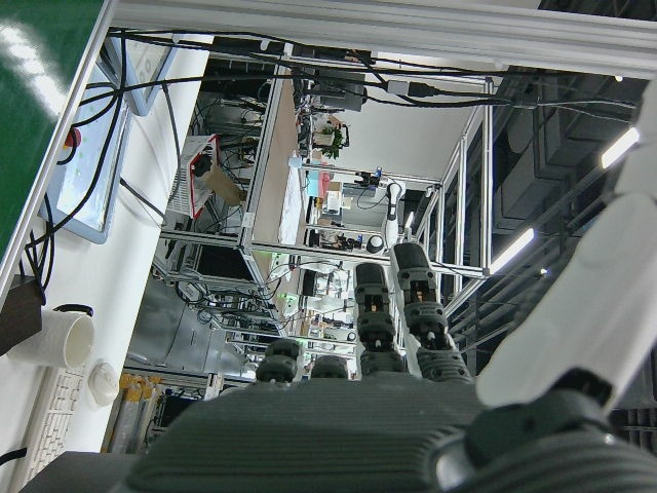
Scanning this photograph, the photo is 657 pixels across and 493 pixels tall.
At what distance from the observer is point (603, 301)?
109 millimetres

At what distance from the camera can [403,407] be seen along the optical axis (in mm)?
119

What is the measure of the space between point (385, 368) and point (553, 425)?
11.3 centimetres

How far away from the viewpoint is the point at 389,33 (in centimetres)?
54.0

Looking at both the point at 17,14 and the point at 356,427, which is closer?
the point at 356,427

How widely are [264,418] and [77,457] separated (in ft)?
2.402

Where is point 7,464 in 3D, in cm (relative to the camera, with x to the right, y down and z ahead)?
(-50.1, 33.4, 73.3)

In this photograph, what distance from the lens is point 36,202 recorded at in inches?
12.43

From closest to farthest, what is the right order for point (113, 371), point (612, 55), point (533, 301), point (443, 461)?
point (443, 461) < point (533, 301) < point (612, 55) < point (113, 371)

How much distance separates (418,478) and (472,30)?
54.1 cm

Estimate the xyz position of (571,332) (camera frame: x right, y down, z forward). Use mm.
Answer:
(56, 19, 110)

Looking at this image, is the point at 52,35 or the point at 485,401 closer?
the point at 485,401

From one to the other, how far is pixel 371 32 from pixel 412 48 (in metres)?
0.052

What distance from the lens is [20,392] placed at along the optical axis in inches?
29.40

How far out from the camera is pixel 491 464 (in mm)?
99

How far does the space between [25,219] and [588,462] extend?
1.096 feet

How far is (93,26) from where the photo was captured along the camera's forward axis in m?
0.361

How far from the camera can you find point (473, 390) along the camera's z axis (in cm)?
13.0

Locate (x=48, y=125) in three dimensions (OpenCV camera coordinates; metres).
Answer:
(-0.190, -0.084, 0.320)

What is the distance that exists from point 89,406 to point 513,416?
1.057 m

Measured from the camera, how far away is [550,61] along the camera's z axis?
1.770ft

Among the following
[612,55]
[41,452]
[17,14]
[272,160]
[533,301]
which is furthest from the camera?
[272,160]

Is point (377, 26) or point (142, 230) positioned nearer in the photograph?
point (377, 26)
